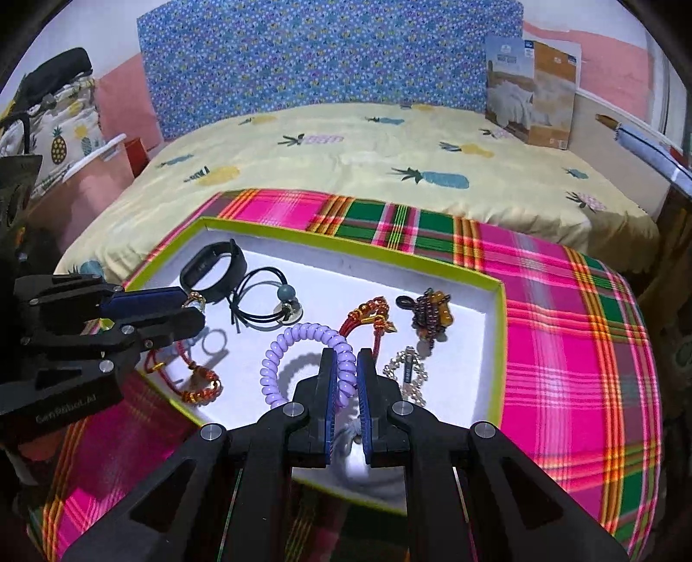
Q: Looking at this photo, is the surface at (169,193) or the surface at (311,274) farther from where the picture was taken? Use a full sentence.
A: Out of the surface at (169,193) and the surface at (311,274), the one further from the camera is the surface at (169,193).
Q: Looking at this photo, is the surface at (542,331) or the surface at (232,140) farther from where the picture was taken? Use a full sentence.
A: Out of the surface at (542,331) and the surface at (232,140), the one further from the camera is the surface at (232,140).
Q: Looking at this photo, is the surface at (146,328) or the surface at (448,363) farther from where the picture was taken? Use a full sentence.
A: Out of the surface at (146,328) and the surface at (448,363), the one further from the camera is the surface at (448,363).
